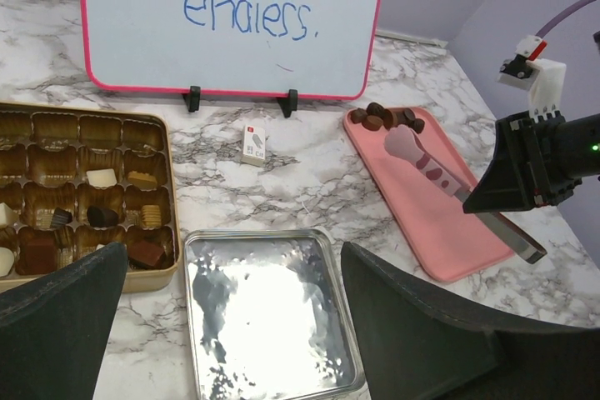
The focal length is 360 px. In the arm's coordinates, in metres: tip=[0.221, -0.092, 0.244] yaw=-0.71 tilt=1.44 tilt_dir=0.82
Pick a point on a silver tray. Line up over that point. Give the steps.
Silver tray: pixel (269, 322)
Going straight down, the gripper lands at: (159, 351)
Error right in the image ≈ 0.112 m
Error up in the image ≈ 0.034 m
Image right, in the arm's axes = (cos(yaw), sin(yaw)) = (cos(-0.71), sin(-0.71)) = (0.758, -0.652)
Image up, in the arm's axes = (-sin(yaw), cos(yaw)) = (0.652, 0.758)
Move = error right × image right + error up × image up = 0.112 × (0.758, -0.652) + 0.034 × (0.652, 0.758) = (0.107, -0.047) m
New position = tip + move = (0.221, -0.092) + (0.107, -0.047) = (0.328, -0.139) m
Distance to move = √(0.107² + (-0.047)²) = 0.117 m
Already lined up (within 0.02 m)? 0.117 ≥ 0.02, so no
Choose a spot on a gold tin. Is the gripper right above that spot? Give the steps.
Gold tin: pixel (34, 146)
Going straight down, the gripper lands at: (159, 351)
Error right in the image ≈ -0.143 m
Error up in the image ≈ 0.163 m
Image right, in the arm's axes = (cos(yaw), sin(yaw)) = (cos(-0.71), sin(-0.71)) = (0.758, -0.652)
Image up, in the arm's axes = (-sin(yaw), cos(yaw)) = (0.652, 0.758)
Move = error right × image right + error up × image up = -0.143 × (0.758, -0.652) + 0.163 × (0.652, 0.758) = (-0.002, 0.217) m
New position = tip + move = (0.221, -0.092) + (-0.002, 0.217) = (0.219, 0.125) m
Distance to move = √((-0.002)² + 0.217²) = 0.217 m
Lined up (within 0.02 m)? 0.217 ≥ 0.02, so no
